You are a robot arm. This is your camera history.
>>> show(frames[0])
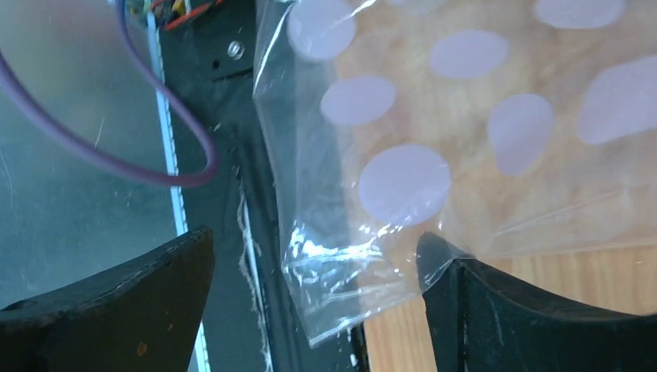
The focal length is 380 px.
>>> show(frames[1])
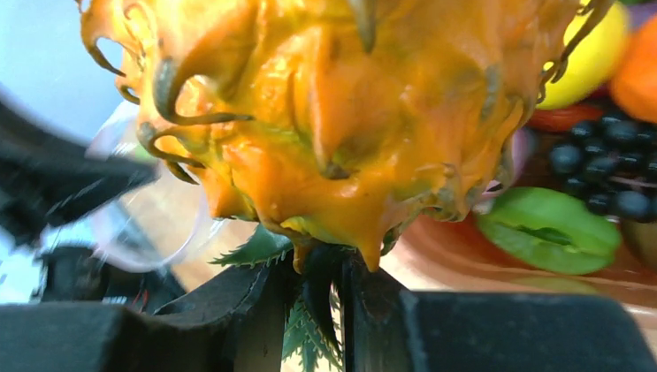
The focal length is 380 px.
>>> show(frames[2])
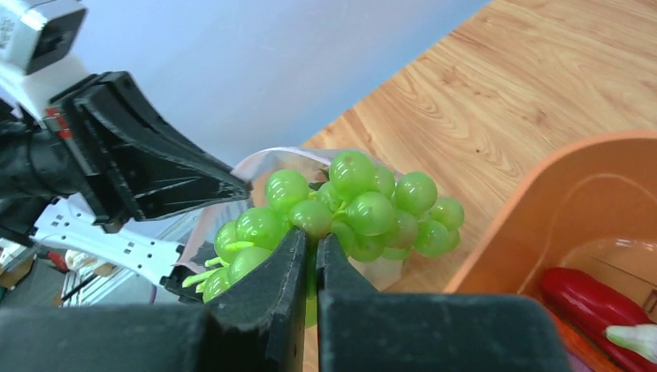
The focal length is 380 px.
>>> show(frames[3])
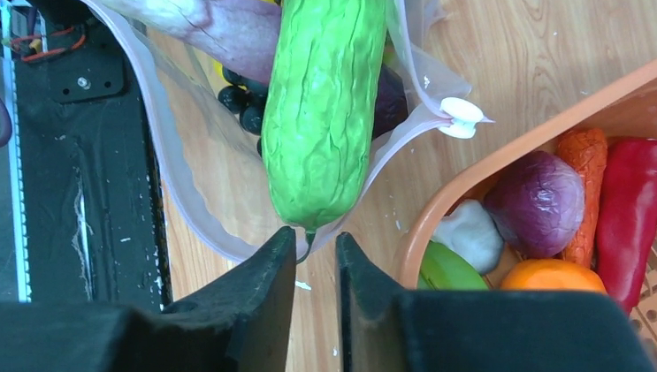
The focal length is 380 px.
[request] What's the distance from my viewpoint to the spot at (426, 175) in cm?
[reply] It's roughly 35.0 centimetres from the lens.
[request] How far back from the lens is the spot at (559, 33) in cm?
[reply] Around 36.6 centimetres.
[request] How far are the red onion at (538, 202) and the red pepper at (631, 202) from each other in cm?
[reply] I get 9.0 centimetres.
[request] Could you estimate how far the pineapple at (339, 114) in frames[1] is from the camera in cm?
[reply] Somewhere near 6.9 centimetres.
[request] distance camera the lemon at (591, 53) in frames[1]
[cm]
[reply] Looks like 22.7 centimetres.
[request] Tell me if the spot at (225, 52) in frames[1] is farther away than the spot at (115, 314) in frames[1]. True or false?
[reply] True.
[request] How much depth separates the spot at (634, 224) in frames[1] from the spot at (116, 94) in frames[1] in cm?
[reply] My estimate is 49.7 centimetres.
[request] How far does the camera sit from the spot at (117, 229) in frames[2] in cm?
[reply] Approximately 27.2 centimetres.
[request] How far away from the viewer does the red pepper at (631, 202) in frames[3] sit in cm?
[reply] That's 27.8 centimetres.
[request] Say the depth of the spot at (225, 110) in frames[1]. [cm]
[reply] The camera is 7.7 centimetres from the spot at (225, 110) in frames[1].
